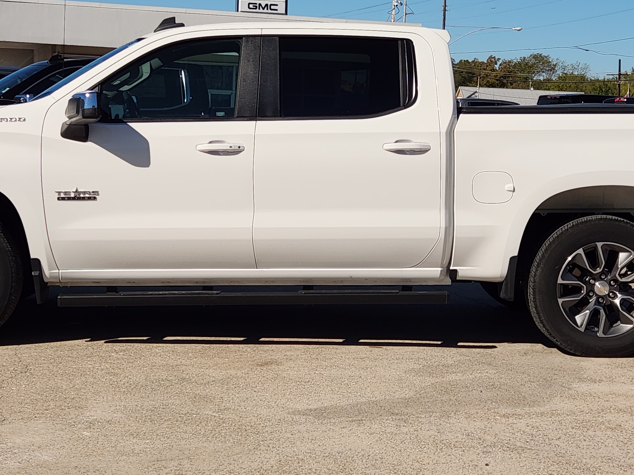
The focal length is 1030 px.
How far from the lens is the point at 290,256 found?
6331 millimetres

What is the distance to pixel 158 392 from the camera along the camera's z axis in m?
5.59

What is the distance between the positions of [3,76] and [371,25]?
9.66m

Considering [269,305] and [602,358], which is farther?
[269,305]

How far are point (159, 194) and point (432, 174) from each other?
1.67 m

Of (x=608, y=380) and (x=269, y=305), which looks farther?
(x=269, y=305)

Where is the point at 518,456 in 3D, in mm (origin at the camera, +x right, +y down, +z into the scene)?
(902, 981, 4676)

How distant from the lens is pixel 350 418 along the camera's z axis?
5190mm

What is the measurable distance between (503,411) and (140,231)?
240 centimetres

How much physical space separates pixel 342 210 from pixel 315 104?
69cm

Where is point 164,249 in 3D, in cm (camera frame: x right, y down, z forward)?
(-93, 8, 625)

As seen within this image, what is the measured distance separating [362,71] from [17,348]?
110 inches

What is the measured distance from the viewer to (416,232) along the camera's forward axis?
6.32m

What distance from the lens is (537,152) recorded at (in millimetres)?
6359

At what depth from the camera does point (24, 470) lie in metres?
4.39

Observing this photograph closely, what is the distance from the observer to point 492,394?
5683 millimetres

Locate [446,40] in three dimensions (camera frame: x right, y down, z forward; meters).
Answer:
(0.84, -1.28, 6.62)

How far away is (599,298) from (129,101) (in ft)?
10.5

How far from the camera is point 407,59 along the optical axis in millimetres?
6455

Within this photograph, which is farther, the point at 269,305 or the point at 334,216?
the point at 269,305

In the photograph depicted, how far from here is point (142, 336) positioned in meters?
6.94
